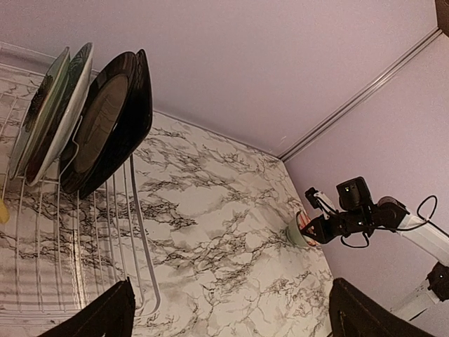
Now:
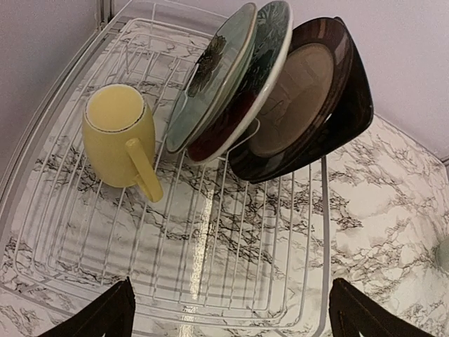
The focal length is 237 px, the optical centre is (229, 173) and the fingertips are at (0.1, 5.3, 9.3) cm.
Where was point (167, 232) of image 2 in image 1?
[20, 253]
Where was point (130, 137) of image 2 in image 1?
out of view
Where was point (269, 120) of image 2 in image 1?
[87, 143]
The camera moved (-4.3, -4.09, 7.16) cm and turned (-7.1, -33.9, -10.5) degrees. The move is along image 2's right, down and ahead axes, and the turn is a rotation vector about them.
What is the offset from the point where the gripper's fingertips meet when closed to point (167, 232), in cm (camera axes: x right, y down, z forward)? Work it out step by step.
In image 1: (20, 253)
Lens distortion: too large to triangulate
Depth by eye ≈ 28.4 cm
Right of the camera ≈ -7.7 cm
Down from the camera ≈ 7.5 cm
From the fingertips = (right, down, depth) - fingertips = (-7.7, 7.5, 28.4) - (0.1, 5.3, 9.3) = (-7.8, 2.2, 19.1) cm
Between the fingers? no
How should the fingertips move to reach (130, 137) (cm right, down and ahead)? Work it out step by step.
In image 1: out of view, so can't triangulate
Depth by eye ≈ 18.6 cm
Right of the camera ≈ -8.2 cm
Down from the camera ≈ -3.0 cm
From the fingertips = (right, down, depth) - fingertips = (-8.2, -3.0, 18.6) - (0.1, 5.3, 9.3) = (-8.3, -8.3, 9.3) cm
Between the fingers? no
